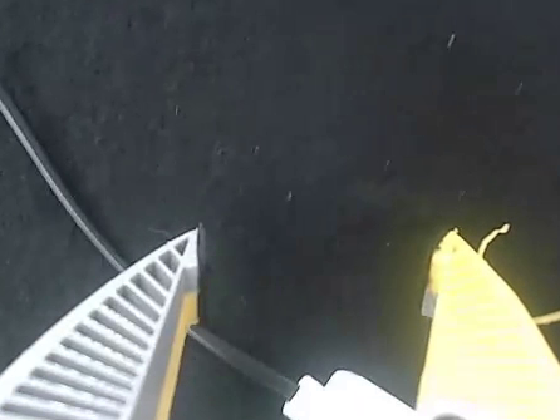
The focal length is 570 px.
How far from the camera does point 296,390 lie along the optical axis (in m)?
0.164

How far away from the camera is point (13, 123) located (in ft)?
0.522

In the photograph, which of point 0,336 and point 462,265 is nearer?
point 462,265

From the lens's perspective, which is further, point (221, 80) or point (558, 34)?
point (558, 34)

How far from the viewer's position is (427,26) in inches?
7.52

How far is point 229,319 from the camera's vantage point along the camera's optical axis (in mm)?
164

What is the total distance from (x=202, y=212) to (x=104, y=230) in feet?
0.091

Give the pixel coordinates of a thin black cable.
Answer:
(39, 163)

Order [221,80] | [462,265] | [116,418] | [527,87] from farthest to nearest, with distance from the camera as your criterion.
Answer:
[527,87] → [221,80] → [462,265] → [116,418]

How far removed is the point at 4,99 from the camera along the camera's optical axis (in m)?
0.160

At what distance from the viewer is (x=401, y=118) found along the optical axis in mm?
184

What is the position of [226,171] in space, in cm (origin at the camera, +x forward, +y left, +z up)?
(17.0, 1.6, 1.2)

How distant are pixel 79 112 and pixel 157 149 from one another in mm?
25

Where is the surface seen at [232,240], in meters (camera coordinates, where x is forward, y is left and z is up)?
(0.167, 0.014, -0.009)

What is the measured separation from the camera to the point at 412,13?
19.1 cm

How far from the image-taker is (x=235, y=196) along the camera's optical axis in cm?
16.9

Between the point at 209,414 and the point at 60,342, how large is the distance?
77 mm

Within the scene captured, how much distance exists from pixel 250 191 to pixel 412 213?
0.168 feet
